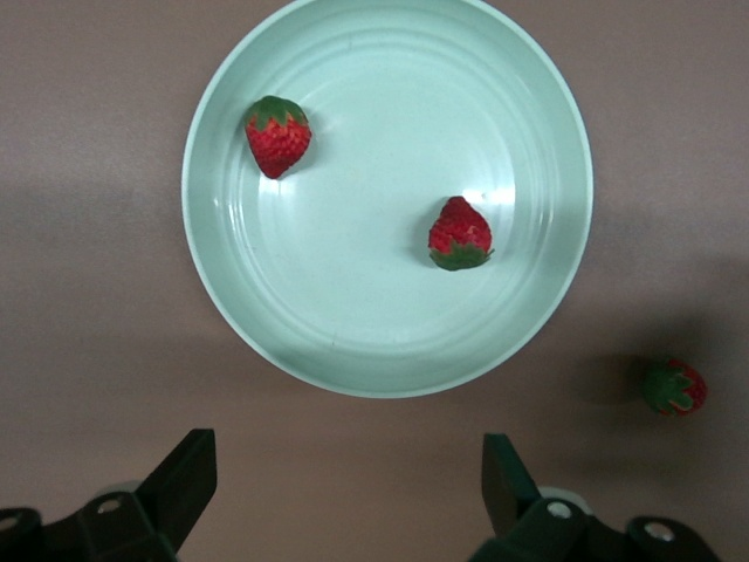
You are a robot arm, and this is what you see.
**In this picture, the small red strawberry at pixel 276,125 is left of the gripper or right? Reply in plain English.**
Left, that's it.

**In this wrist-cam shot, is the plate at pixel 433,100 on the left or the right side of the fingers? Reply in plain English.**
Right.

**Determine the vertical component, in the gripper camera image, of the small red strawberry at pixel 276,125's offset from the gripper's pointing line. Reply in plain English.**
The small red strawberry at pixel 276,125 is 131 millimeters up.

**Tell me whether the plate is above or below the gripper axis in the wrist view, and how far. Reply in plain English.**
Roughly 150 millimeters up.

